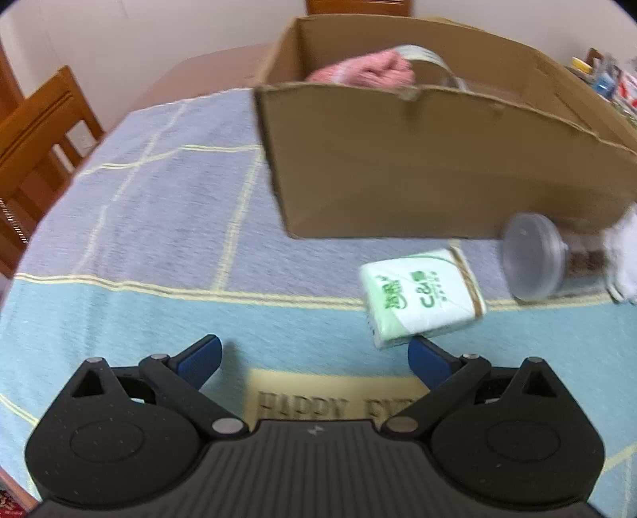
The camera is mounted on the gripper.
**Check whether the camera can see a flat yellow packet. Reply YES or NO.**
NO

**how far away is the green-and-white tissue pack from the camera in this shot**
Its depth is about 13.7 centimeters.

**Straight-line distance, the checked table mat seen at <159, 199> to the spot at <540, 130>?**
Just about 27.1 centimeters.

